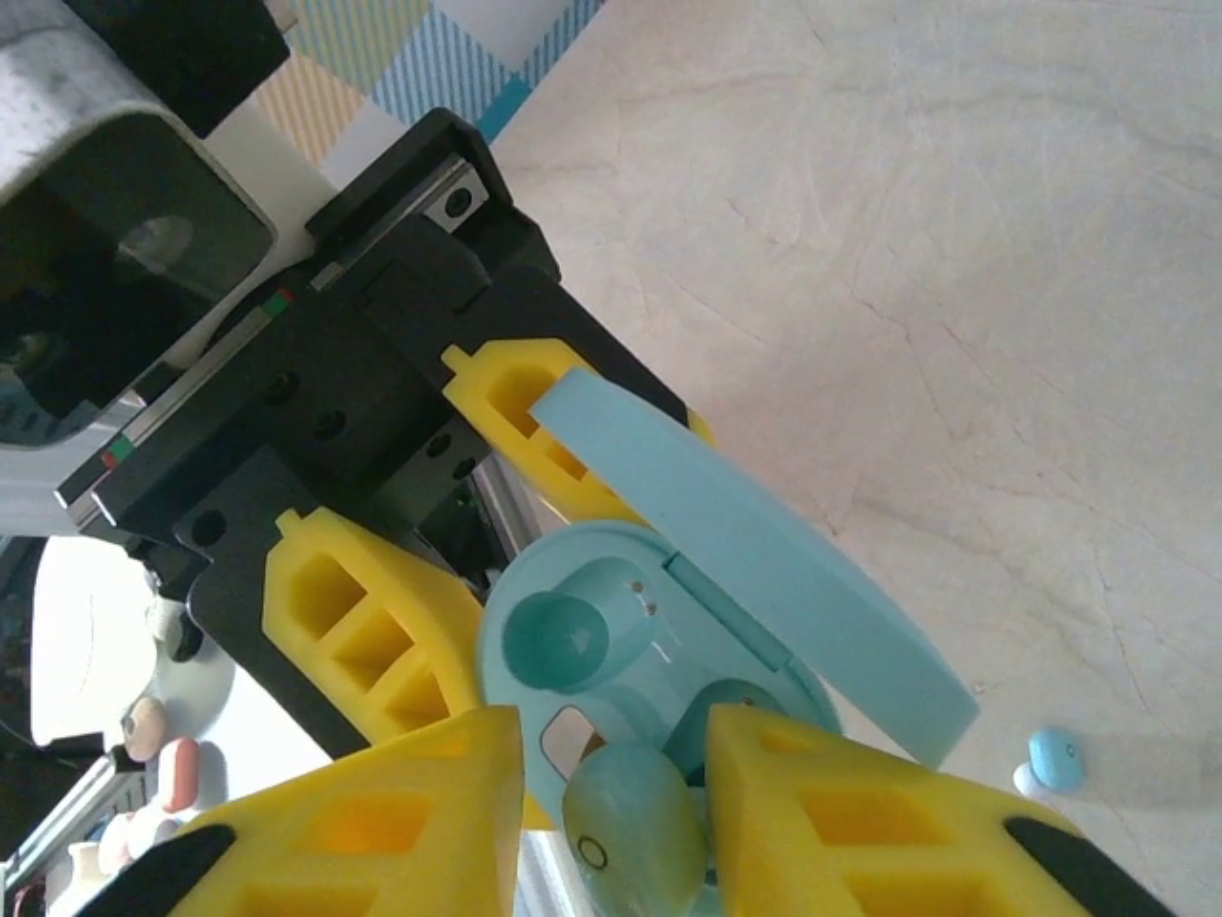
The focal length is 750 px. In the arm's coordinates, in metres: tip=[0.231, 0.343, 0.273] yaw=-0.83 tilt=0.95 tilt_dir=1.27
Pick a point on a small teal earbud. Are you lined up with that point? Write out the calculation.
Small teal earbud: pixel (634, 831)
Going straight down, the gripper lands at: (614, 744)
Gap right in the image: about 0.004 m
Gap up in the image: about -0.009 m
Image right, in the arm's axes = (cos(yaw), sin(yaw)) = (cos(-0.83), sin(-0.83)) = (0.675, -0.738)
Image up, in the arm's axes = (-sin(yaw), cos(yaw)) = (0.738, 0.675)
Move = gap right * image right + gap up * image up = 0.004 * (0.675, -0.738) + (-0.009) * (0.738, 0.675) = (-0.004, -0.009) m
Goal = tip + move = (0.231, 0.343) + (-0.004, -0.009) = (0.227, 0.334) m
Distance to move = sqrt((-0.004)^2 + (-0.009)^2) = 0.010 m
Lined up (within 0.02 m)? 0.010 < 0.02, so yes
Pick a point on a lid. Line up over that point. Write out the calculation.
Lid: pixel (684, 495)
Going straight down, the gripper lands at: (614, 744)
Gap right in the image: about 0.014 m
Gap up in the image: about 0.030 m
Image right, in the arm's axes = (cos(yaw), sin(yaw)) = (cos(-0.83), sin(-0.83)) = (0.675, -0.738)
Image up, in the arm's axes = (-sin(yaw), cos(yaw)) = (0.738, 0.675)
Move = gap right * image right + gap up * image up = 0.014 * (0.675, -0.738) + 0.030 * (0.738, 0.675) = (0.032, 0.010) m
Goal = tip + move = (0.231, 0.343) + (0.032, 0.010) = (0.263, 0.353) m
Distance to move = sqrt(0.032^2 + 0.010^2) = 0.034 m
Lined up to begin with (within 0.02 m)? 0.034 >= 0.02, so no
